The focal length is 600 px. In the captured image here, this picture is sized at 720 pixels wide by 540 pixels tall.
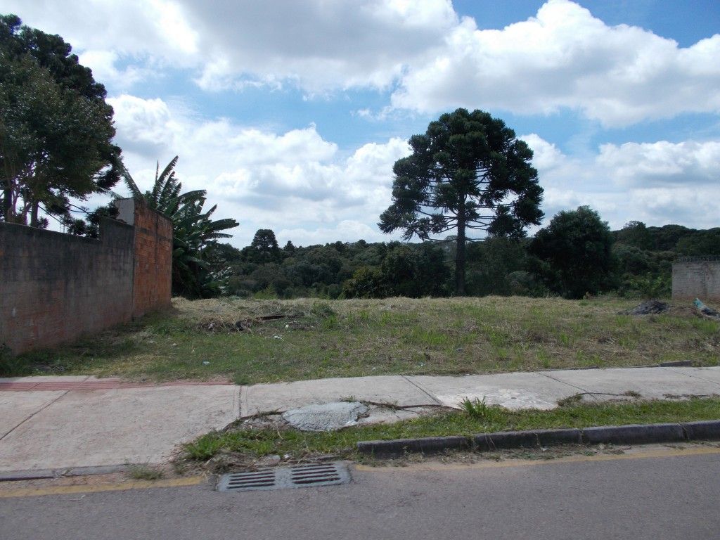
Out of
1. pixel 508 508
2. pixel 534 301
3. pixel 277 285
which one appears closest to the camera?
pixel 508 508

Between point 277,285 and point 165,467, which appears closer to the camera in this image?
point 165,467

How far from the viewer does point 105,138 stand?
16.3 m

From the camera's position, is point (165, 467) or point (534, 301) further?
point (534, 301)

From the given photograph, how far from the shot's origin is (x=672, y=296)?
2578 cm

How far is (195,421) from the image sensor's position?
6.38m

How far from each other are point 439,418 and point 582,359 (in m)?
4.68

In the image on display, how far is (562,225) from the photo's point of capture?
121 ft

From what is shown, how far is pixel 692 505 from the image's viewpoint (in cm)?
454

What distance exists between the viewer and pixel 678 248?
185ft

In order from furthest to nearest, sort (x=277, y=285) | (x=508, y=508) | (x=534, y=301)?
(x=277, y=285), (x=534, y=301), (x=508, y=508)

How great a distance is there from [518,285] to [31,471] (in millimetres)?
34818

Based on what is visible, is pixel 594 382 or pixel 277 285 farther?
pixel 277 285

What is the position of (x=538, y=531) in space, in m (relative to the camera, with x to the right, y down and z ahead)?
(1.22, 1.79, 4.09)

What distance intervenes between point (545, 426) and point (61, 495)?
4.54 meters

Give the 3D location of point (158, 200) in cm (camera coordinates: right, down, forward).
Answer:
(-865, -297, 2564)

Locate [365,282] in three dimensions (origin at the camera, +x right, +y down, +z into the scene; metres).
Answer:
(0.34, 0.78, 37.97)

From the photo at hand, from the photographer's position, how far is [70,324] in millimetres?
10859

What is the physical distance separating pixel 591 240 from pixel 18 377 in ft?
112

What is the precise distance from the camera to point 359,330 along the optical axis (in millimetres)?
12727

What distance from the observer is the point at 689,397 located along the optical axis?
25.0 feet

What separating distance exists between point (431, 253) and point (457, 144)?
23.3ft

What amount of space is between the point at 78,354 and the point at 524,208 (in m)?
27.7
